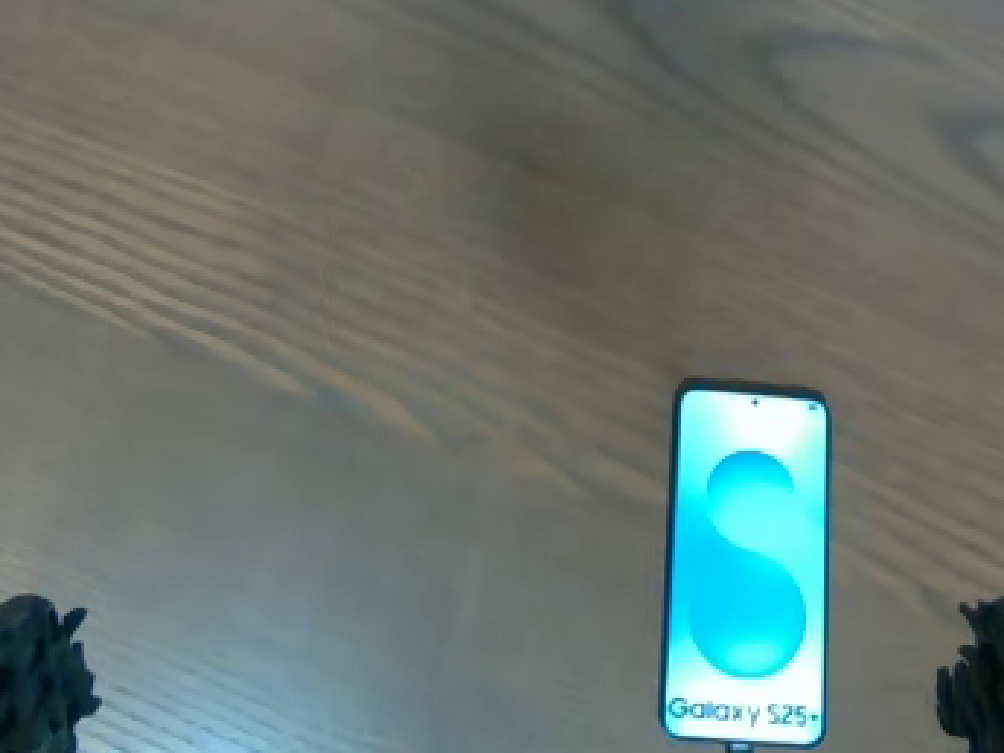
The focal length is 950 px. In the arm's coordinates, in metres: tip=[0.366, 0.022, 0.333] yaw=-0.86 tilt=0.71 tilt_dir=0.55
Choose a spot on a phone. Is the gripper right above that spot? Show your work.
Phone: pixel (749, 568)
Where the gripper would land: (406, 580)
Gap right in the picture ≈ 0.156 m
Gap up in the picture ≈ 0.005 m
Picture right, in the arm's axes = (cos(yaw), sin(yaw)) = (cos(-0.86), sin(-0.86)) = (0.652, -0.758)
Picture up, in the arm's axes = (-sin(yaw), cos(yaw)) = (0.758, 0.652)
Move = gap right × picture right + gap up × picture up = 0.156 × (0.652, -0.758) + 0.005 × (0.758, 0.652) = (0.106, -0.115) m
Goal = tip + move = (0.366, 0.022) + (0.106, -0.115) = (0.472, -0.093) m
Length of the move = √(0.106² + (-0.115)²) = 0.156 m
Lined up (within 0.02 m)? 0.156 ≥ 0.02, so no
